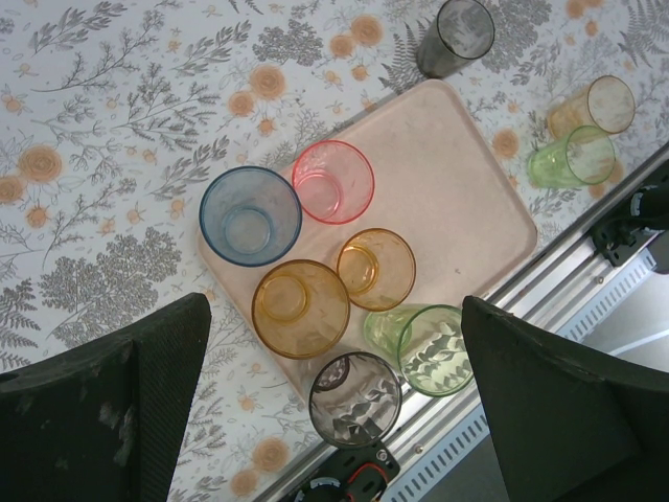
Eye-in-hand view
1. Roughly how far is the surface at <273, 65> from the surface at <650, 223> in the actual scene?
around 55.6 centimeters
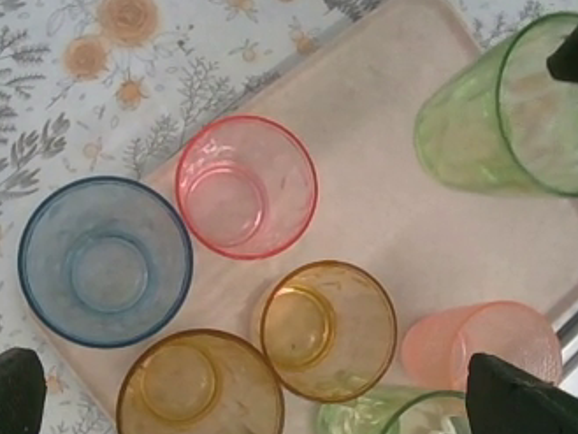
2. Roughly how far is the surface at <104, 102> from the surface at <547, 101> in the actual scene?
around 28.2 centimeters
